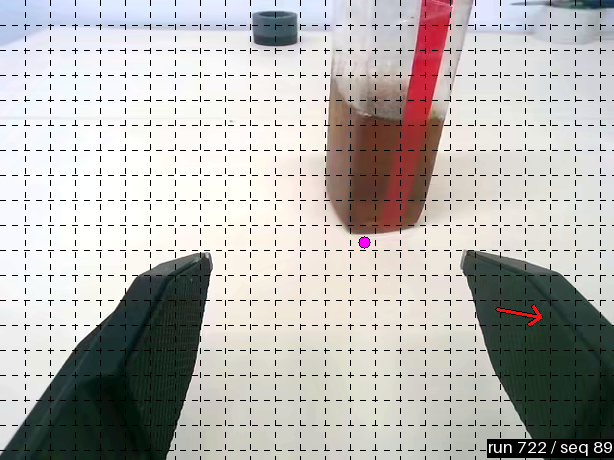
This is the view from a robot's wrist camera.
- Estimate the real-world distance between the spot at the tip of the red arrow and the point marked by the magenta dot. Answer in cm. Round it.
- 13 cm
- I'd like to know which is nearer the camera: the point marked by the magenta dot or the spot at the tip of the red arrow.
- the spot at the tip of the red arrow
